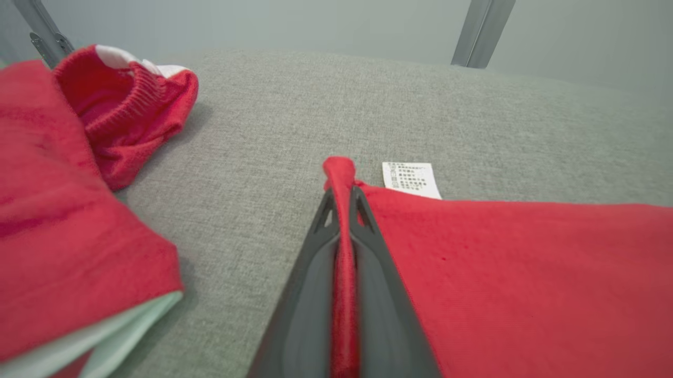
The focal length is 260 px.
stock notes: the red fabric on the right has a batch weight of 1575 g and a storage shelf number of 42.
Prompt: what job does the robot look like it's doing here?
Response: handling or folding cloth

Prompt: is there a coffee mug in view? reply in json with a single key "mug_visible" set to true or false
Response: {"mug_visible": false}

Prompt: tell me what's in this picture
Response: a gripper is pinching the edge of a red piece of fabric on a grey cloth-like surface, with more red fabric lying off to the left.

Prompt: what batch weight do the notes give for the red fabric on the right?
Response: the notes give its batch weight as 1575 g.

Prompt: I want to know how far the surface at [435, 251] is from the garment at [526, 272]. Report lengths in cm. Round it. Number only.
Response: 3

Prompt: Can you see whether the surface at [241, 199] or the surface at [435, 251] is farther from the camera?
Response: surface at [241, 199]

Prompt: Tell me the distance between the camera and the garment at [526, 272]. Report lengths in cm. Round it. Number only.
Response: 9

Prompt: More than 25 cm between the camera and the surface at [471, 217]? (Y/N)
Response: N.

